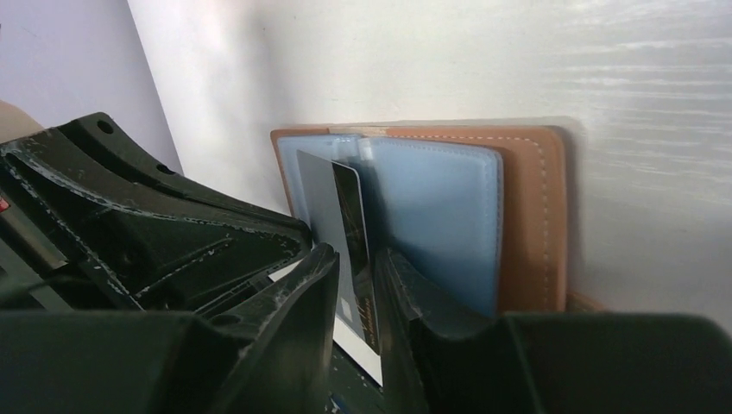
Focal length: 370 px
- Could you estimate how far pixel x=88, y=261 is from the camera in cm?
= 15.6
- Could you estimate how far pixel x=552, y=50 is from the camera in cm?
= 7.8
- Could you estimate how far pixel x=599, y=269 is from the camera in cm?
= 8.5
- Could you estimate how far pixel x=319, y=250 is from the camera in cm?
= 12.9
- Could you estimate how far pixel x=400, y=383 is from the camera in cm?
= 9.4
